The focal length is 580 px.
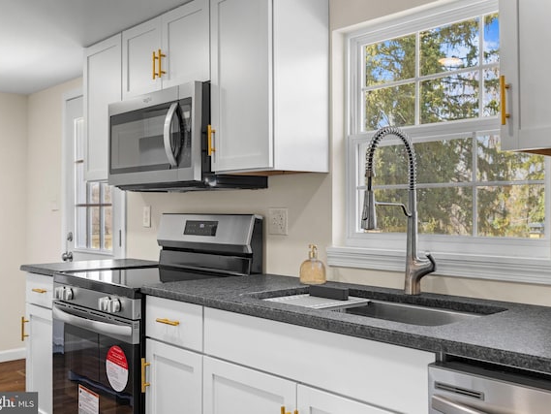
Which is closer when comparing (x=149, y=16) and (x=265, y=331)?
(x=265, y=331)

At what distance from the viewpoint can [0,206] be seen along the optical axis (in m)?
4.90

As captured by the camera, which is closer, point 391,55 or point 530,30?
point 530,30

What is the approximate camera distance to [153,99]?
9.09 ft

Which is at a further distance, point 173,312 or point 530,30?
point 173,312

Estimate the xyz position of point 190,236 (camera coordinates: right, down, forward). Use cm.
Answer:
(-44, 15, 302)

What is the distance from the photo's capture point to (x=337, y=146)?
246 cm

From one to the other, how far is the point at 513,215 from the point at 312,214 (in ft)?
2.80

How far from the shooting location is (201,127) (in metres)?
2.54

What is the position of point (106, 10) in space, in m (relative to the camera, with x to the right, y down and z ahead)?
(-0.84, -0.97, 2.87)

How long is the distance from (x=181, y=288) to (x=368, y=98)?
1110 millimetres

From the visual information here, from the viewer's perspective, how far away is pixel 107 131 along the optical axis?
324 centimetres

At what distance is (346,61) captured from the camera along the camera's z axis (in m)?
2.50

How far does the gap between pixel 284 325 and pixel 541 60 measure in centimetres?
102

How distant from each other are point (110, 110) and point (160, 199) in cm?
62

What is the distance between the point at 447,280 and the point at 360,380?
69 centimetres

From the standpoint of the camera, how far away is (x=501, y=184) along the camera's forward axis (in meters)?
2.00

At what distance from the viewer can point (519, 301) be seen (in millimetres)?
1854

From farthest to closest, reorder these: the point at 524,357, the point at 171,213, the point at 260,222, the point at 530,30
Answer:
1. the point at 171,213
2. the point at 260,222
3. the point at 530,30
4. the point at 524,357

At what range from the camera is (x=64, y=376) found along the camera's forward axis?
278cm

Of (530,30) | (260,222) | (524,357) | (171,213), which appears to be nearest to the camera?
(524,357)

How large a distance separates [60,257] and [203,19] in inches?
108

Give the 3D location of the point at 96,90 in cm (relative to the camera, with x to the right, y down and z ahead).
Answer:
(-103, -67, 335)
